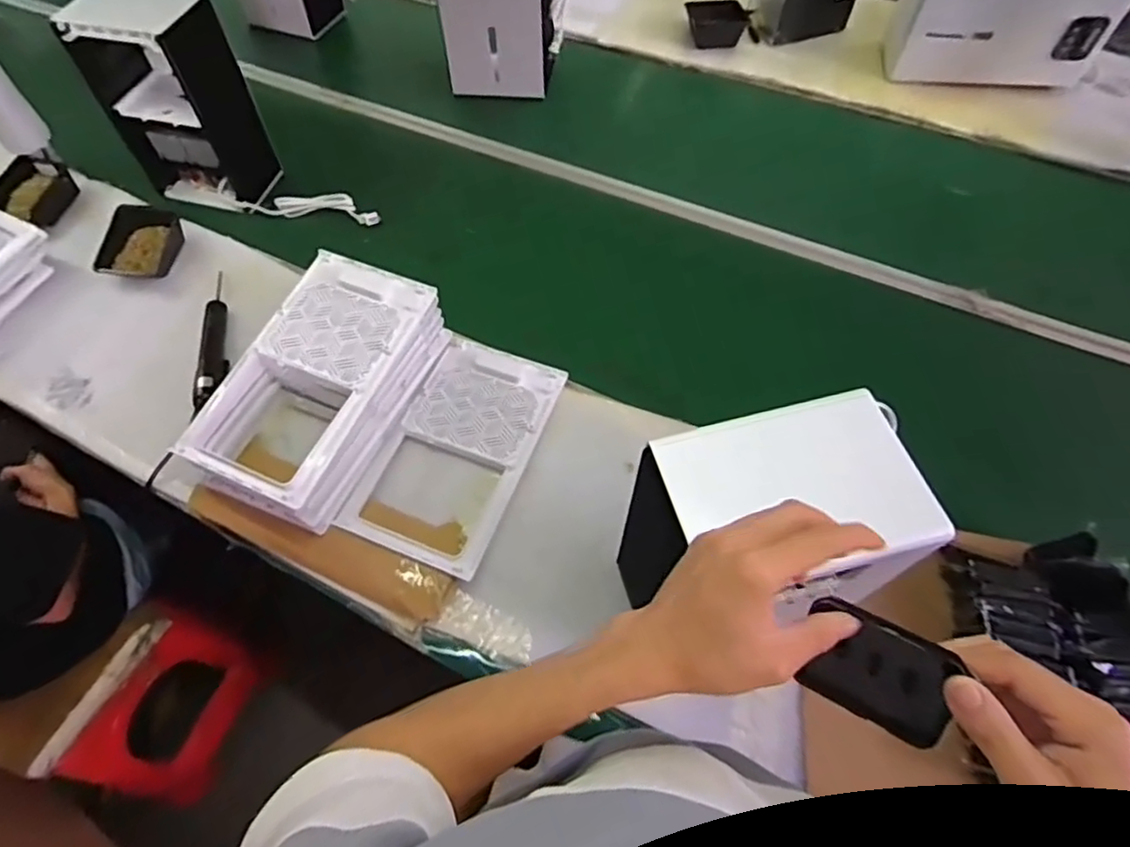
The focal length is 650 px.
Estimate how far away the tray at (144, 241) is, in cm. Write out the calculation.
Edges: (101, 242), (184, 242)
Physical span across the line of sight ≈ 14.9 cm
Span in pixels = 184 - 101 = 83 px
Depth = focal length * physical span / span in pixels = 650 * 14.9 / 83 = 116.7 cm
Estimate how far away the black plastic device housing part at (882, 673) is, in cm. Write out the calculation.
Edges: (816, 599), (971, 676)
Physical span across the line of sight ≈ 10.3 cm
Span in pixels = sqrt((971 - 816)^2 + (676 - 599)^2) = 173 px
Depth = focal length * physical span / span in pixels = 650 * 10.3 / 173 = 38.7 cm
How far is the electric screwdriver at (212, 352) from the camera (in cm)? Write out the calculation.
Edges: (220, 272), (198, 412)
Physical span across the line of sight ≈ 23.3 cm
Span in pixels = sqrt((220 - 198)^2 + (412 - 272)^2) = 142 px
Depth = focal length * physical span / span in pixels = 650 * 23.3 / 142 = 106.7 cm
